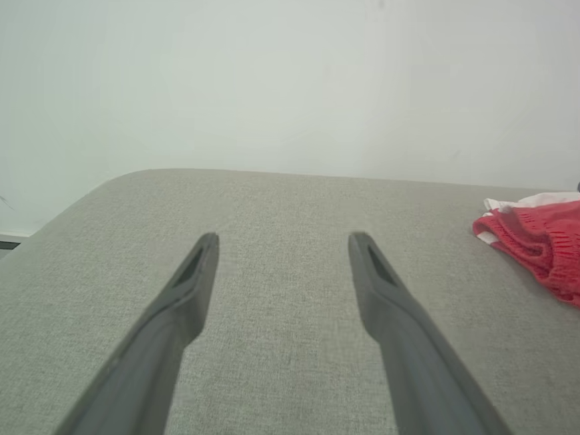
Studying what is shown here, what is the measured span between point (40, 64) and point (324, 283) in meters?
0.72

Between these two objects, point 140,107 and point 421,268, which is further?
point 140,107

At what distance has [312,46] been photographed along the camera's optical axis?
58.2cm

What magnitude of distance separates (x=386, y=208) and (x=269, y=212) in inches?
5.61

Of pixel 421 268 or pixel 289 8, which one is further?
pixel 289 8

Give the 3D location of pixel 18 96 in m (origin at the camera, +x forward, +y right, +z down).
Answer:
(0.648, -0.568, -0.253)

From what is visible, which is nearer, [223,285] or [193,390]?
[193,390]

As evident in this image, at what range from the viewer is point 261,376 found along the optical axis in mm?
214

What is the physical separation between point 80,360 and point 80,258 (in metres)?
0.13

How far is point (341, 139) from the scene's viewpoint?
2.150 ft

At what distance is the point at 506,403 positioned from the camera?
0.20 meters

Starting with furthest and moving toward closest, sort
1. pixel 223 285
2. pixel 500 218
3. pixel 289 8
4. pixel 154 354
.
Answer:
pixel 289 8 > pixel 500 218 > pixel 223 285 > pixel 154 354

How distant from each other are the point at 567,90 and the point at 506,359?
0.59 m

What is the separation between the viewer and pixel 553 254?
26.2cm

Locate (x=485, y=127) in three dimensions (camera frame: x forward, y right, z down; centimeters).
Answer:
(62.0, 36.7, -16.9)

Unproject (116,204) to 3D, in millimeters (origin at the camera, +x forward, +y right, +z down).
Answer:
(422, -231, -17)

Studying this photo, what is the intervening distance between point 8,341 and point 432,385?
30.6 cm

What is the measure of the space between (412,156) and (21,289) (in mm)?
648

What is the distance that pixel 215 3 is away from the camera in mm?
561

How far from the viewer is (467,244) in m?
0.34

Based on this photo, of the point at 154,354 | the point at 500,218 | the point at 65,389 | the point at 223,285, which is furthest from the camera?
the point at 500,218

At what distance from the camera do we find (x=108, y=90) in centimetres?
63.7

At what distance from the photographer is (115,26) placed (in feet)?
1.92
